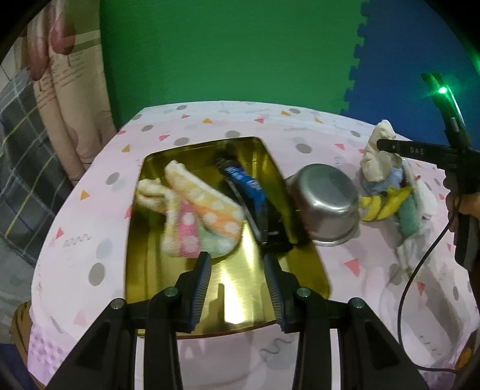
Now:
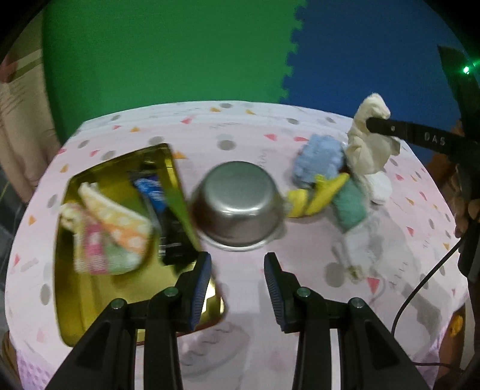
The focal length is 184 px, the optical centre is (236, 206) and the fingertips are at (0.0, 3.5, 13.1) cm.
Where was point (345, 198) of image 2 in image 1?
[406, 209]
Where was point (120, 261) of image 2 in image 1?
[213, 245]
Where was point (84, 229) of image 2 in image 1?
[178, 207]
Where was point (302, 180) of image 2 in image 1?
[372, 188]
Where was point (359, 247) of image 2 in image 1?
[416, 252]
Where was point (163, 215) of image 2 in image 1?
[265, 203]
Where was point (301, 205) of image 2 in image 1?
[376, 210]
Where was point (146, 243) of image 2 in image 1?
[240, 230]
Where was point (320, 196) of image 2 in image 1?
[391, 204]
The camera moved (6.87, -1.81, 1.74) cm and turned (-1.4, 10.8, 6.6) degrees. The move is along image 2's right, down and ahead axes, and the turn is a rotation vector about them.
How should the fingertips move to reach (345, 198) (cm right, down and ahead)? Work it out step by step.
Same point in image 1: (406, 209)
Lens distortion: too large to triangulate
Depth ~ 20.6 cm
Right of the camera ~ 13.8 cm
Down from the camera ~ -1.0 cm
From the fingertips = (right, down, depth) - fingertips = (13.8, -1.0, 20.6) - (0.0, 3.5, 13.1) = (13.8, -4.5, 7.5) cm
Between the fingers? no
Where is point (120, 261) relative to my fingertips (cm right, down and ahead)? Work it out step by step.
Same point in image 1: (213, 245)
Lens distortion: too large to triangulate
Depth ~ 15.9 cm
Right of the camera ~ -12.2 cm
Down from the camera ~ 5.8 cm
From the fingertips = (right, down, depth) - fingertips = (-12.2, 5.8, 15.9) - (0.0, 3.5, 13.1) = (-12.2, 2.3, 2.8) cm
Between the fingers? no
